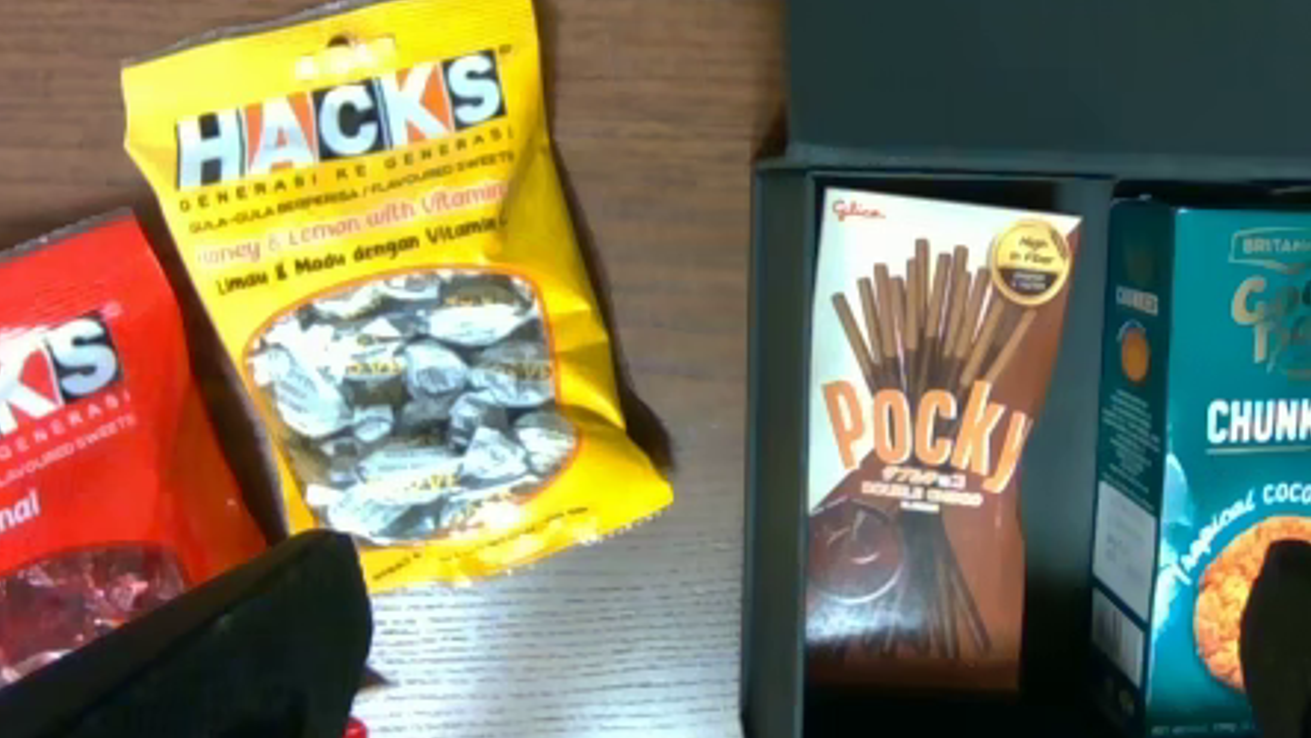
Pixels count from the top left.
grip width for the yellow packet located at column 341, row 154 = 0.10 meters
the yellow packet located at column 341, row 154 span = 0.17 meters
